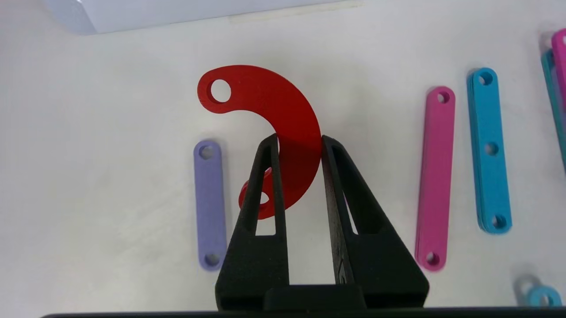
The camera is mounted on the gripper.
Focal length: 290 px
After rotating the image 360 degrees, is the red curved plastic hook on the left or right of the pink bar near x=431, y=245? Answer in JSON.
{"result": "left"}
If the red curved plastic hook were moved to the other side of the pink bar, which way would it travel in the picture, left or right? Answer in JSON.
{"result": "right"}
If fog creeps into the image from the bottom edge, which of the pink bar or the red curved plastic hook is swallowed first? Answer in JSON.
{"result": "the pink bar"}
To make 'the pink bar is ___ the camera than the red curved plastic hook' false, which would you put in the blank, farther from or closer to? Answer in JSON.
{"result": "closer to"}
